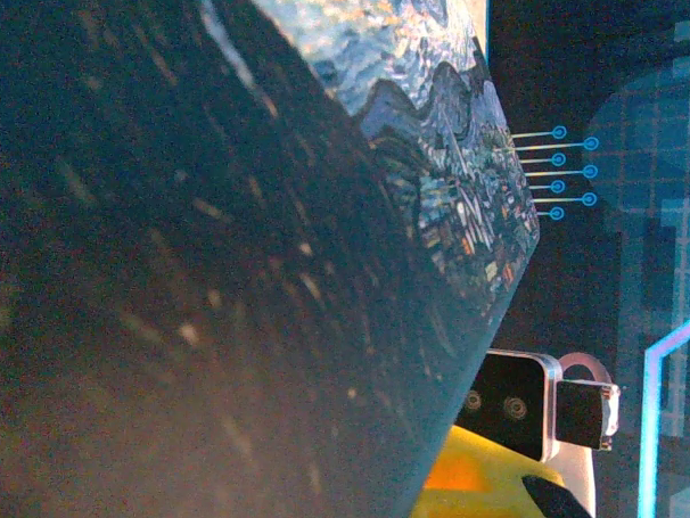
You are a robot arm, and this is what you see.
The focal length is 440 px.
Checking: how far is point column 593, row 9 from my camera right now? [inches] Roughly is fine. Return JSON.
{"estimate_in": 23}

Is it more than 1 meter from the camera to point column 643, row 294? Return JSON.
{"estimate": false}

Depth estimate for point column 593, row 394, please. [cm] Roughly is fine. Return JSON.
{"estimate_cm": 16}

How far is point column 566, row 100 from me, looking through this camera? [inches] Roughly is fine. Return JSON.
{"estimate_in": 24}

